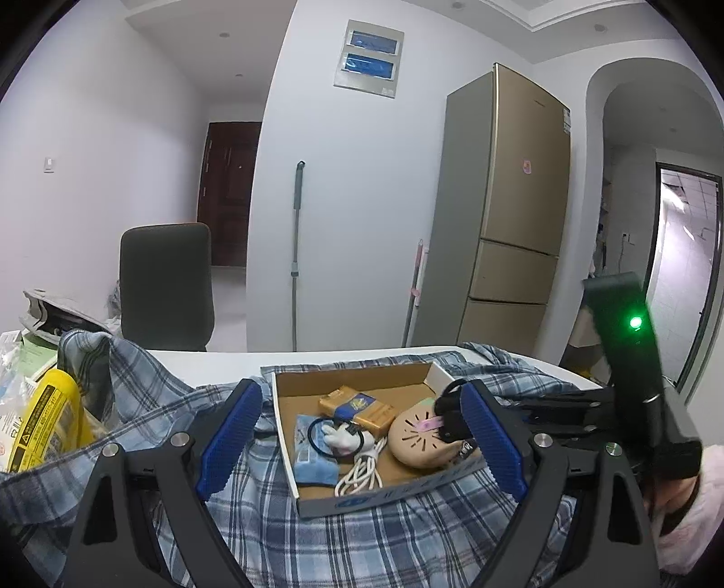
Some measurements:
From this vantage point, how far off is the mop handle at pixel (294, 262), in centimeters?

I'd estimate 135.0 cm.

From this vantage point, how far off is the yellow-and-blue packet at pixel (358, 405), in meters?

Roughly 0.316 m from the viewpoint.

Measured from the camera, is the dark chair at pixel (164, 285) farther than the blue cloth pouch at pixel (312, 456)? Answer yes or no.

Yes

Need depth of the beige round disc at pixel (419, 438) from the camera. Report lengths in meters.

I'd say 0.267 m.

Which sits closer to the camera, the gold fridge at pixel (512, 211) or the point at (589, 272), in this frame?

The gold fridge at pixel (512, 211) is the nearer one.

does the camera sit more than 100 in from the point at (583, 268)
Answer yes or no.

No

